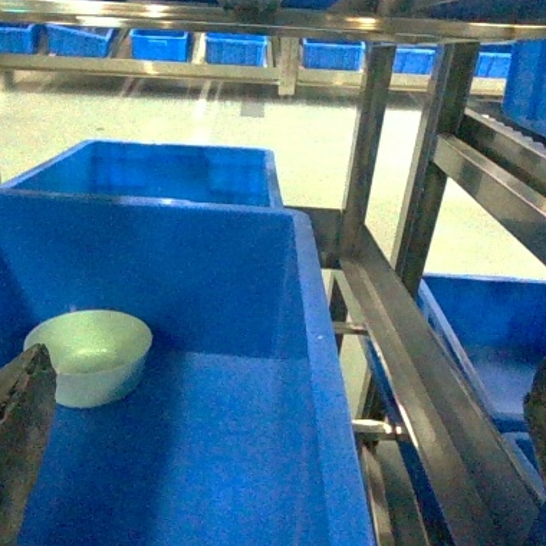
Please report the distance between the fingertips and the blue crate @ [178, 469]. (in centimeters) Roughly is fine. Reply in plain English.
That's about 41 cm.
